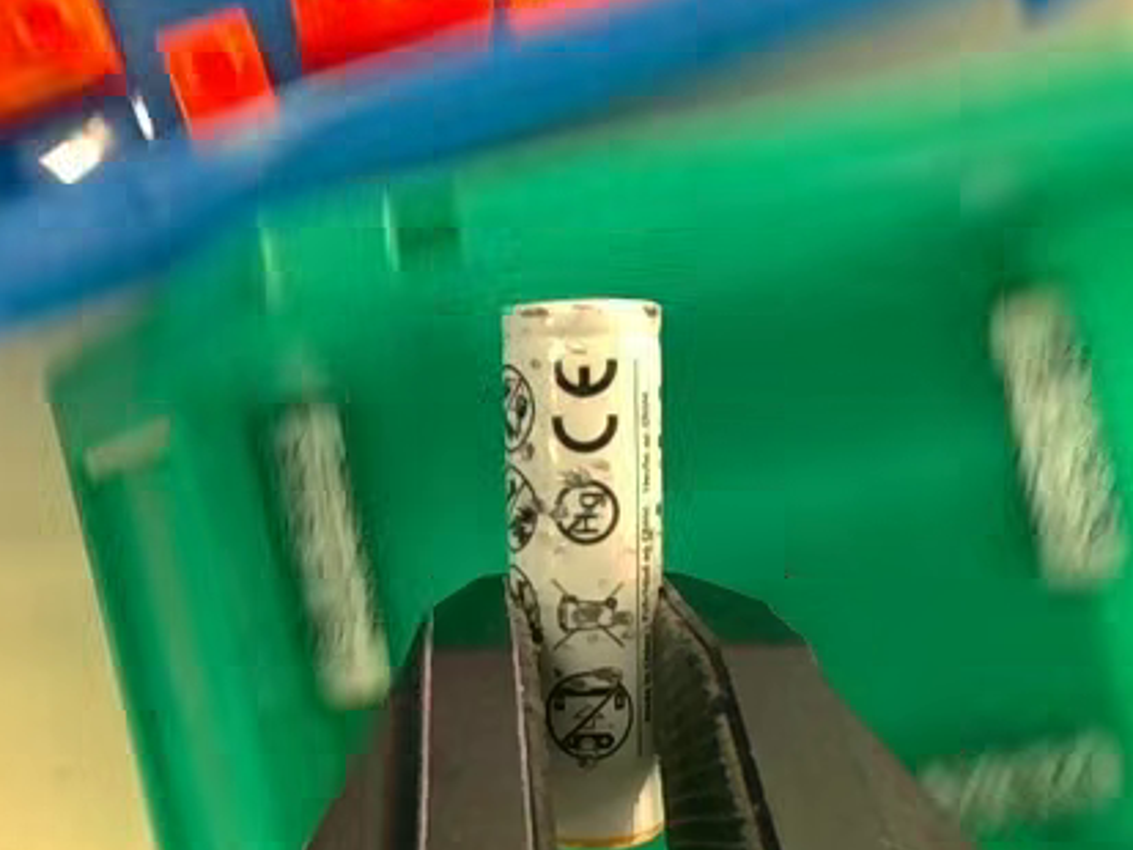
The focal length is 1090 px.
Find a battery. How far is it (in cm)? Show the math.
Pixel: (585, 563)
Edge pixels: (582, 300), (582, 848)
Size in pixels = 848 − 300 = 548 px
Actual size ≈ 4.8 cm
Depth = focal length × actual size / size in pixels = 1090 × 4.8 / 548 = 9.5 cm
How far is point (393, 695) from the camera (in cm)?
7.8
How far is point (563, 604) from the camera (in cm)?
9.4
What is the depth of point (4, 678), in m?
0.177
